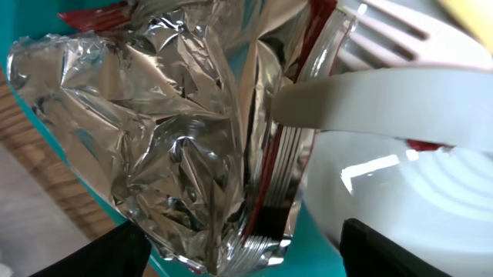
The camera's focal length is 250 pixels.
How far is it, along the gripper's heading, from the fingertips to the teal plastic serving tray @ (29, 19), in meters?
0.032 m.
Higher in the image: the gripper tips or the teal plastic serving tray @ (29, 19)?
The teal plastic serving tray @ (29, 19).
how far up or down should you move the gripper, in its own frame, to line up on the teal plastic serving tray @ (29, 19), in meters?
Up by 0.072 m.
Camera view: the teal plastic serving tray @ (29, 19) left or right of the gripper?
Left.
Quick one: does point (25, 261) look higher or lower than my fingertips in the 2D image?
Lower.
